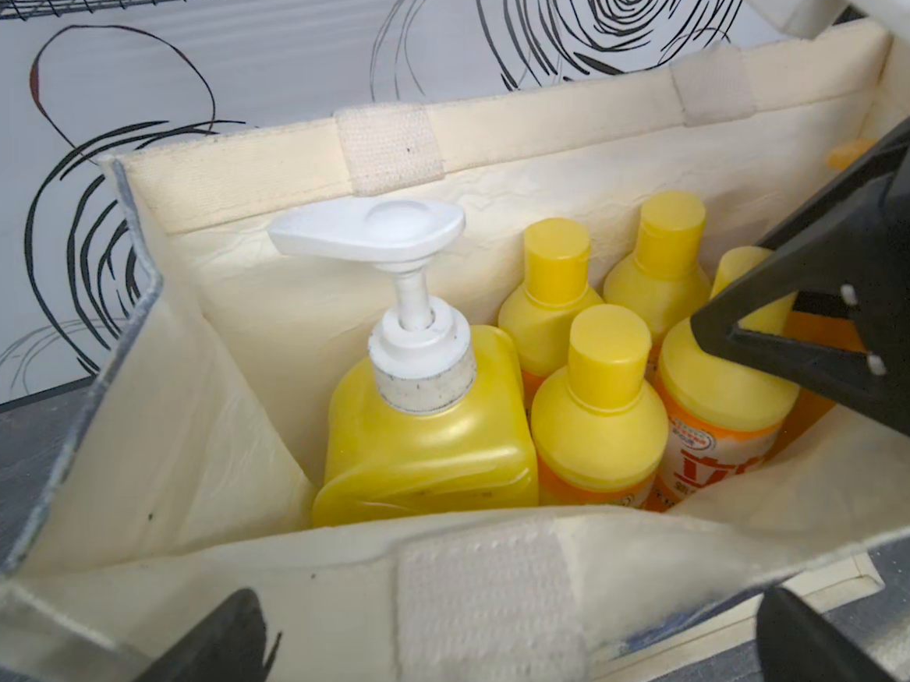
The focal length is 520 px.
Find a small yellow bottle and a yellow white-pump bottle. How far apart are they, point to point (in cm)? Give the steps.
Small yellow bottle: pixel (599, 411), depth ≈ 18.7 cm
Yellow white-pump bottle: pixel (427, 440), depth ≈ 17.6 cm
Offset in the image plane ≈ 6.0 cm
Depth offset = 18.7 - 17.6 = 1.1 cm
Distance = sqrt(offset in the image plane^2 + depth offset^2) = sqrt(6.0^2 + 1.1^2) = 6.1 cm
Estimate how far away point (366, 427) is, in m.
0.187
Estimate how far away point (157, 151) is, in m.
0.180
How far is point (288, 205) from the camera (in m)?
0.210
